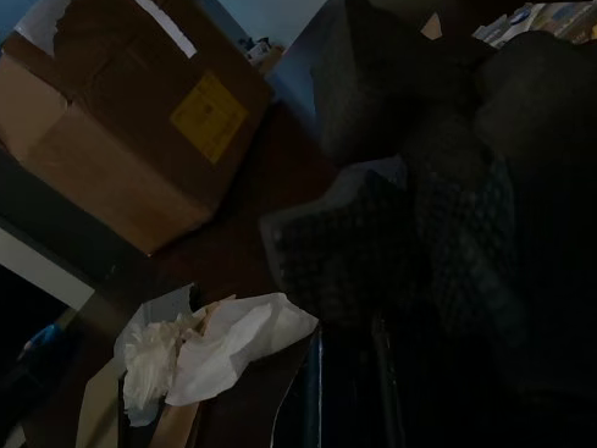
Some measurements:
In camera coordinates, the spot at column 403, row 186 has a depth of 3.1 in.
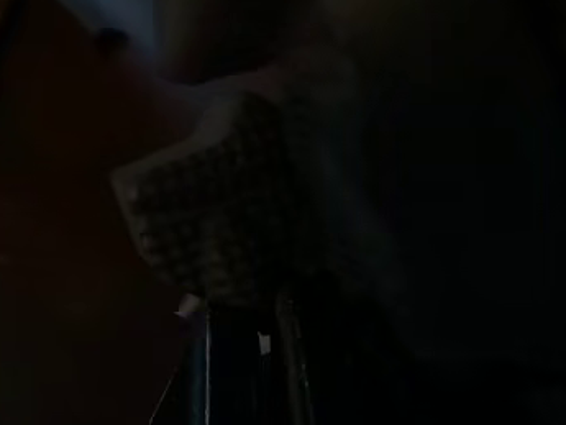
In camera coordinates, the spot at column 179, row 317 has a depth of 8.6 in.
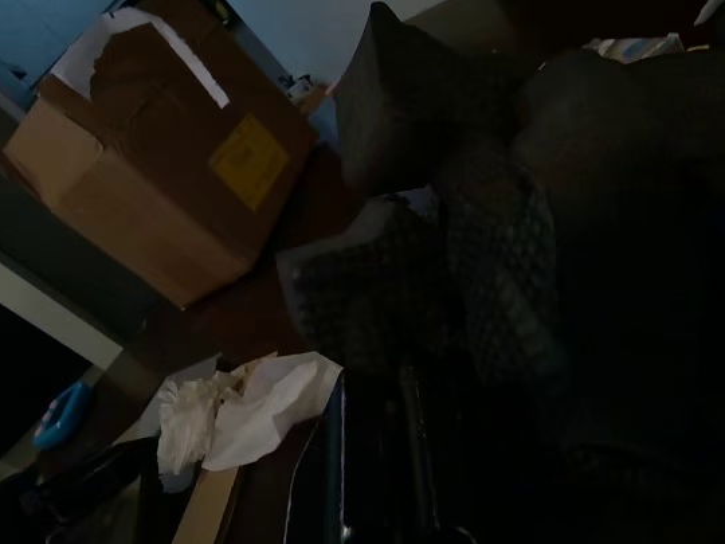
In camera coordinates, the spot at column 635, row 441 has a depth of 2.9 in.
